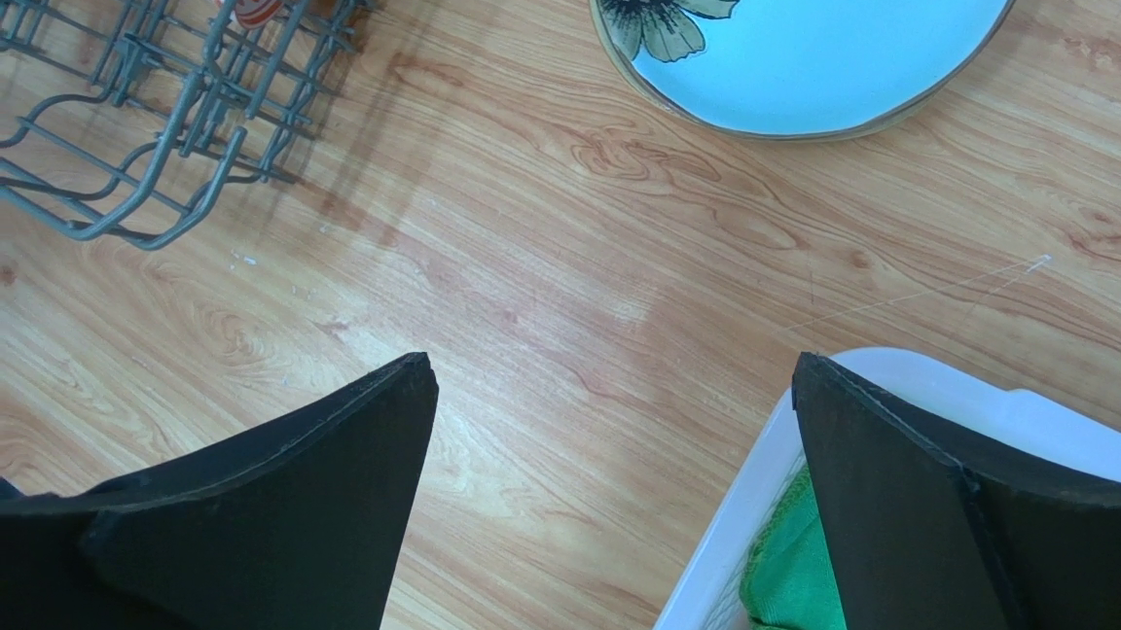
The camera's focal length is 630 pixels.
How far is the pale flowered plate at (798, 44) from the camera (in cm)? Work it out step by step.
Real size: about 17.1 cm
Edge pixels: (604, 44), (985, 44)
Size in pixels = 985 - 604 = 381 px
Distance from the camera = focal length * real size / size in pixels = 630 * 17.1 / 381 = 28.3 cm
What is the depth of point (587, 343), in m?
0.335
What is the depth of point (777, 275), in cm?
31.5
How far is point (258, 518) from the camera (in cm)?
7.7
